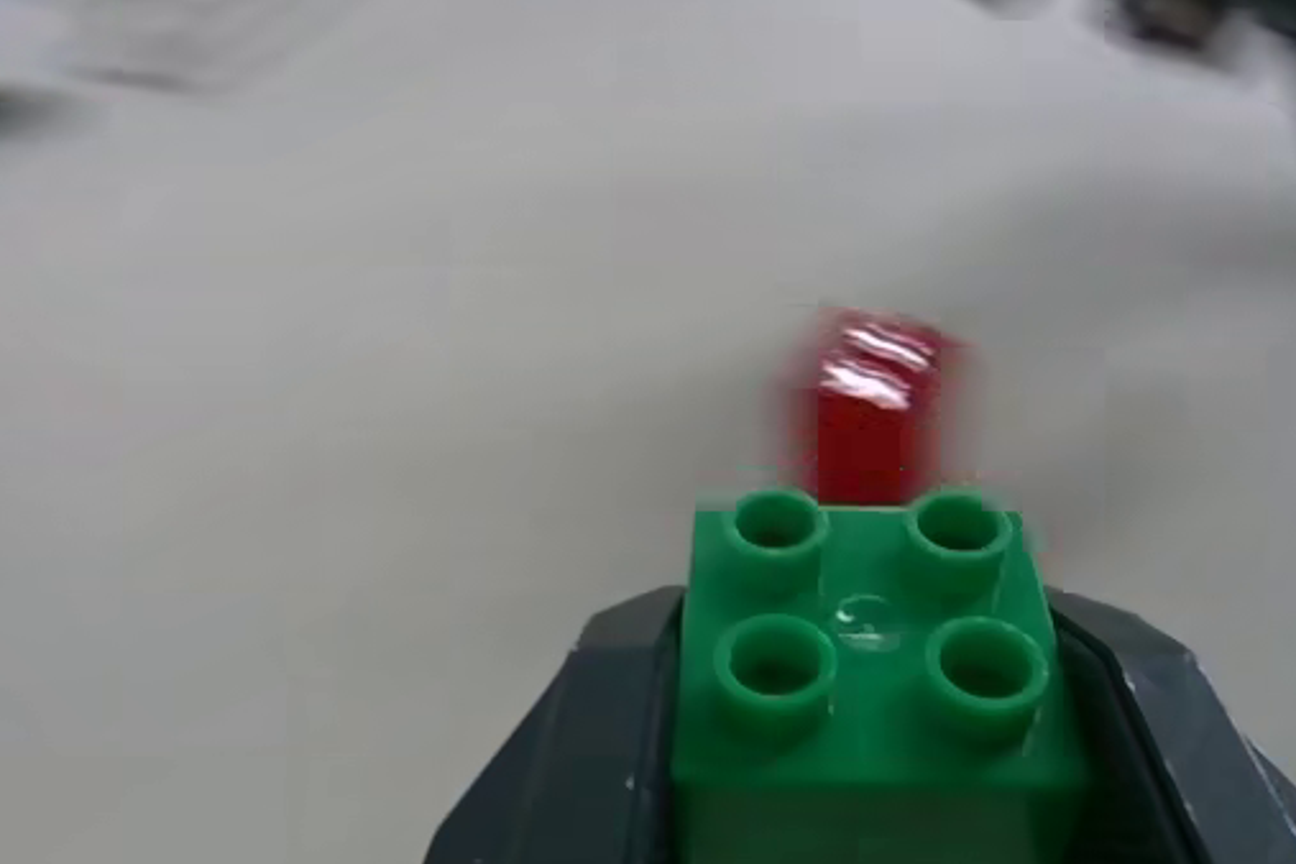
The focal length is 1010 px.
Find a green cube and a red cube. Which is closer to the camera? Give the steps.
Green cube: pixel (860, 734), depth ~ 7.3 cm
Red cube: pixel (867, 405), depth ~ 21.9 cm
Depths: 7.3 < 21.9
Closer: green cube
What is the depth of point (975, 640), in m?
0.075
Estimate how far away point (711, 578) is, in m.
0.085
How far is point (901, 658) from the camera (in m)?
0.078
